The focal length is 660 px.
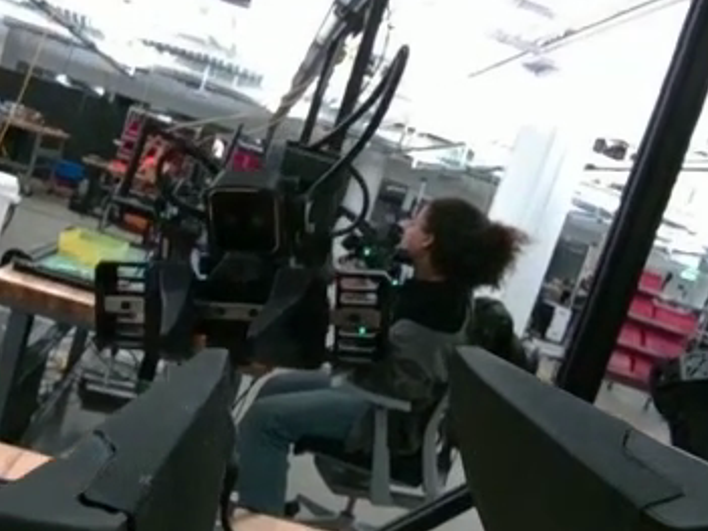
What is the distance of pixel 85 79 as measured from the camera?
5054 millimetres

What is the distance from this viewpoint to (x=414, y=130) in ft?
16.93

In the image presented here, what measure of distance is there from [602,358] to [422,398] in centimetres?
119.5

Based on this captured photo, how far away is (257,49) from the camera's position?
513.4 centimetres

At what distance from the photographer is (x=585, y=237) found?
524.3cm

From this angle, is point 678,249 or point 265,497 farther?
point 678,249

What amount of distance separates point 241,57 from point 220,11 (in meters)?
0.38

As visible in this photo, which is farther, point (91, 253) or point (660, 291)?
point (660, 291)

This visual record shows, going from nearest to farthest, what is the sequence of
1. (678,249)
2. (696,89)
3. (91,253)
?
(696,89) < (91,253) < (678,249)

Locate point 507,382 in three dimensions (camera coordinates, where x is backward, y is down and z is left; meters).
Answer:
(-0.093, 0.016, -0.021)

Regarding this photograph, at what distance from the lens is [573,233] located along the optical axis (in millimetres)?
5234

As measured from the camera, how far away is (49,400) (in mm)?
2410

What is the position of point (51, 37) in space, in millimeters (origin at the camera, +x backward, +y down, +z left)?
(-4968, -1822, 2412)

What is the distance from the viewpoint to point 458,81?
512.7 centimetres

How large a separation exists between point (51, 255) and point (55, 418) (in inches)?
32.66

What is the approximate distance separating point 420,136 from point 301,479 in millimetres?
3514

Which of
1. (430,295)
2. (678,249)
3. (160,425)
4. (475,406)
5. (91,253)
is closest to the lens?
(160,425)

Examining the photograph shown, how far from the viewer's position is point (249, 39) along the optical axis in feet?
16.75

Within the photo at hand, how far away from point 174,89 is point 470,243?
13.040ft

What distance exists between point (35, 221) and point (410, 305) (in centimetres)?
405.6

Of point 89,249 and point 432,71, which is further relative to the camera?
point 432,71

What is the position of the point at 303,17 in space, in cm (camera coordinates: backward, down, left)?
(-510.3, -194.9, 40.3)

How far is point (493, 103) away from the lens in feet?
16.92
